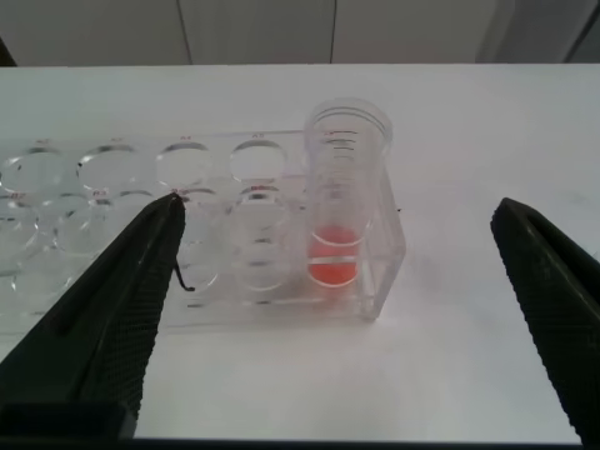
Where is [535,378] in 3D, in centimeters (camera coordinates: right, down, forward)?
(12.3, 8.0, 20.9)

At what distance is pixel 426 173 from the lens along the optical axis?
0.290 m

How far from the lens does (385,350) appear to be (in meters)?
0.215

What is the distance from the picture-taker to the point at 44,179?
18.8cm

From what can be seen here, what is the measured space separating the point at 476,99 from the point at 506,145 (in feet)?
0.182

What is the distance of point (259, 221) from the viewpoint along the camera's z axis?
0.601ft

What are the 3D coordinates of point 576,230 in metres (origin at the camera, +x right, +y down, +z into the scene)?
(0.184, 0.004, 0.266)

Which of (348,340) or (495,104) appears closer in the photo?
(348,340)

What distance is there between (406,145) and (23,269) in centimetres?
25.4

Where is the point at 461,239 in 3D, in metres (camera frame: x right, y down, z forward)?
(0.104, 0.009, 0.258)

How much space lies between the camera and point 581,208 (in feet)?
0.909

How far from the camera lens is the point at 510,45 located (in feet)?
3.373

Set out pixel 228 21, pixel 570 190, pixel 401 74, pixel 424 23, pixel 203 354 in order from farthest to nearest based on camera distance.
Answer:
pixel 228 21 → pixel 424 23 → pixel 401 74 → pixel 570 190 → pixel 203 354

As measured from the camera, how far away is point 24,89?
1.089 ft

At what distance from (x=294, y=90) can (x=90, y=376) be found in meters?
0.307

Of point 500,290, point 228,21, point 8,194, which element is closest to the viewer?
point 8,194

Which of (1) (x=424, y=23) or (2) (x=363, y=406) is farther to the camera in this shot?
(1) (x=424, y=23)

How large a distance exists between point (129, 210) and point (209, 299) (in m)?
0.066

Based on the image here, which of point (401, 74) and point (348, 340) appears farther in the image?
point (401, 74)

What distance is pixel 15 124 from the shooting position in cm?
30.8

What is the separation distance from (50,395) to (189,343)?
6.20 inches

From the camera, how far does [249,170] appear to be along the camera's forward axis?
20.0 centimetres

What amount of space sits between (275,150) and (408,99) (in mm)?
180
